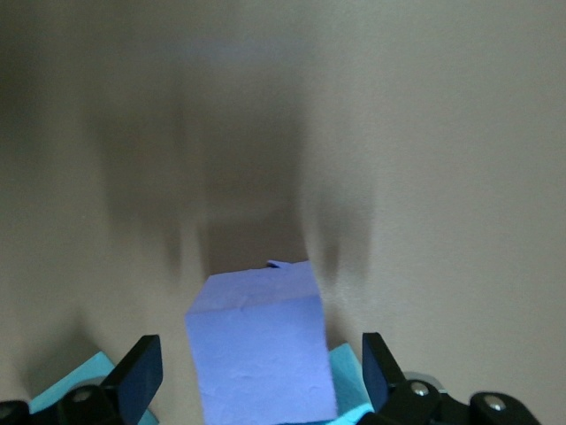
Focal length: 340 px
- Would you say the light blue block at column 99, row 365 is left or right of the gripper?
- Left, I think.
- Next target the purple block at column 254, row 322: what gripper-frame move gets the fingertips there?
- The purple block at column 254, row 322 is 3 millimetres to the left, 13 millimetres up and 12 millimetres back.
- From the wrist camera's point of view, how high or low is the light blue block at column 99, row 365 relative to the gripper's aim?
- Jog 34 millimetres down.
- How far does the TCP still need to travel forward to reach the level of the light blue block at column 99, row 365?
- Approx. 34 millimetres.
